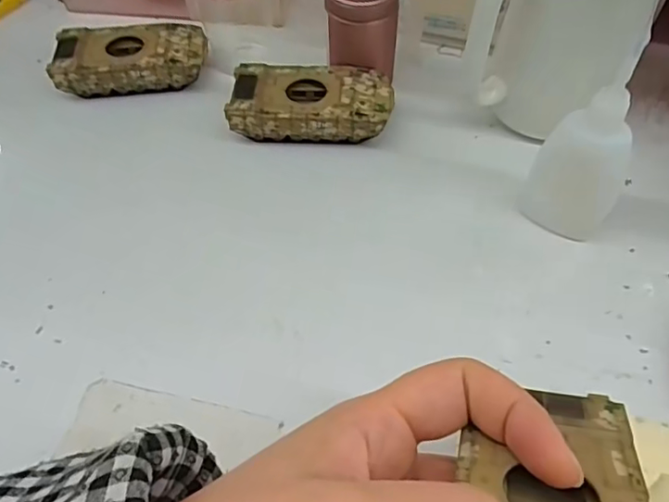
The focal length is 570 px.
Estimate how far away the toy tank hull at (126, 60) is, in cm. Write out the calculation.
Opposite edges: (48, 63), (207, 54)
True span ≈ 10.7 cm
Apparent span = √((207 - 48)² + (63 - 54)²) = 159 px
Depth = focal length × true span / apparent span = 570 × 10.7 / 159 = 38.4 cm
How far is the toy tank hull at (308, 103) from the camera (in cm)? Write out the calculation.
Opposite edges: (225, 104), (392, 109)
True span ≈ 10.3 cm
Apparent span = √((392 - 225)² + (109 - 104)²) = 167 px
Depth = focal length × true span / apparent span = 570 × 10.3 / 167 = 35.2 cm
